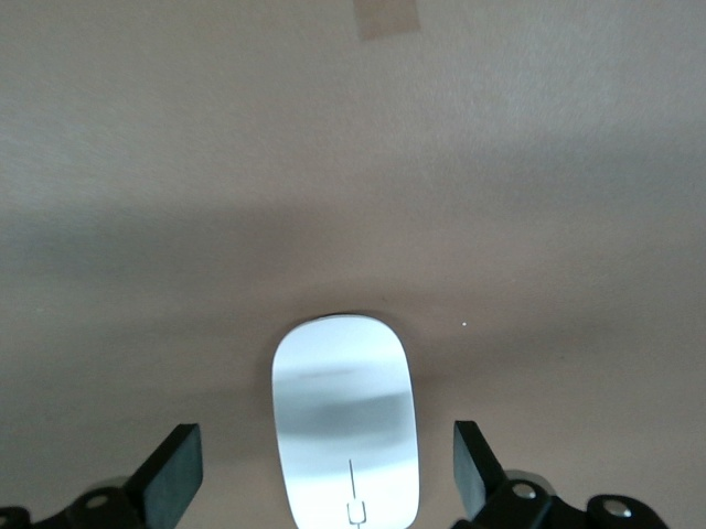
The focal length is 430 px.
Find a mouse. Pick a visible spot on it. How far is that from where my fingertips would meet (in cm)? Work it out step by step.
Where the fingertips would meet: at (329, 430), depth ~ 16.4 cm
Mouse: at (342, 380), depth ~ 18.5 cm
Forward = object depth - fingertip depth = 18.5 - 16.4 = 2.1 cm
Right of the fingertips ~ 0.4 cm
Down from the fingertips ~ -1.4 cm
Distance = sqrt(forward**2 + right**2 + down**2) = sqrt(2.1**2 + 0.4**2 + (-1.4)**2) = 2.6 cm
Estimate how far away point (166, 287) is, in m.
0.176
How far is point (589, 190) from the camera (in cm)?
17.9
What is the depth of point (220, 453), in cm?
19.8
